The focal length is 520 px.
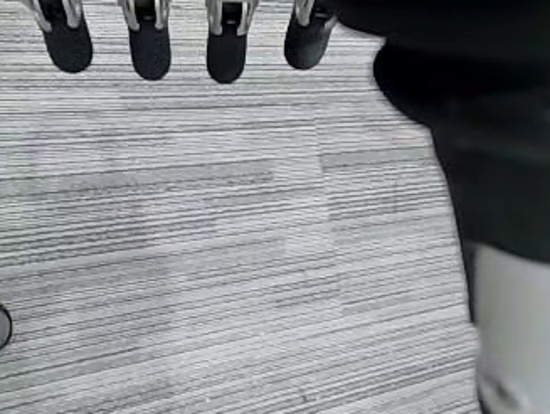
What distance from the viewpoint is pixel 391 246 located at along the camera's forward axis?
837 mm

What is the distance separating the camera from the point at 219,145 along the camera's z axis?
2.313 feet

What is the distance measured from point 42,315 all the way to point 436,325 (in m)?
0.595

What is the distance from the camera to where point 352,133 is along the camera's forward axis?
81.5 cm

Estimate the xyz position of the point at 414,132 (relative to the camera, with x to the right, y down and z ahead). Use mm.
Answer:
(223, -122, 878)

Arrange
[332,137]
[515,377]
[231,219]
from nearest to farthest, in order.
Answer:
[515,377]
[231,219]
[332,137]

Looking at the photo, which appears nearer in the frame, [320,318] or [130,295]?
[130,295]

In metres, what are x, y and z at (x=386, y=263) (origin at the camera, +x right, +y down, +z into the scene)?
(0.167, 0.086, 0.829)

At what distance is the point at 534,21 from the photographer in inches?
1.80

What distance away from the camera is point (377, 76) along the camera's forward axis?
69 mm

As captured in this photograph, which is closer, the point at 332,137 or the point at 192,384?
the point at 192,384

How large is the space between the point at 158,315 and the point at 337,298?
268 millimetres

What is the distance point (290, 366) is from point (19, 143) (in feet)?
1.493

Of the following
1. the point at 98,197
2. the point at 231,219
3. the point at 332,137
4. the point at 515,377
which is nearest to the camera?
the point at 515,377

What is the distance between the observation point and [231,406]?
68.7 cm

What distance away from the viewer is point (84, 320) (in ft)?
1.992

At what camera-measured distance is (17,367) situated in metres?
0.571

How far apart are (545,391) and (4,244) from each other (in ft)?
1.957

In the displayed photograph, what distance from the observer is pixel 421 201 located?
0.875 m

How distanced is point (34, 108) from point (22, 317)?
24.3 centimetres

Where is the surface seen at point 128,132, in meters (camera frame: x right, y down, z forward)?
(-0.185, -0.095, 0.646)

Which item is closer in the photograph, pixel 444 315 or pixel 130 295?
pixel 130 295

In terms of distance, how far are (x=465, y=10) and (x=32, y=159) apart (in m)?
0.620
